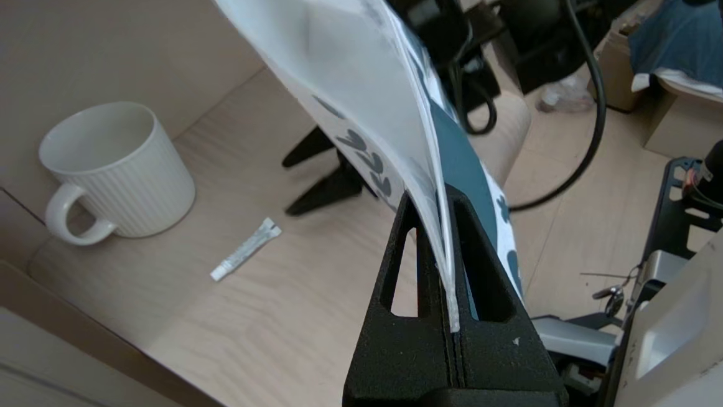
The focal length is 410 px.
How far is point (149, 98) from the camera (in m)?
0.460
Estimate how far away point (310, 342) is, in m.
0.329
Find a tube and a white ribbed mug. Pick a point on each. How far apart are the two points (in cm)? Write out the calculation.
Tube: at (245, 249), depth: about 38.1 cm
White ribbed mug: at (118, 171), depth: about 33.6 cm
Gap in the image plane: about 11.2 cm
Depth gap = 38.1 - 33.6 = 4.5 cm
Straight-line distance = sqrt(gap in the image plane^2 + depth gap^2) = sqrt(11.2^2 + 4.5^2) = 12.1 cm
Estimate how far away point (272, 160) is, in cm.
45.2
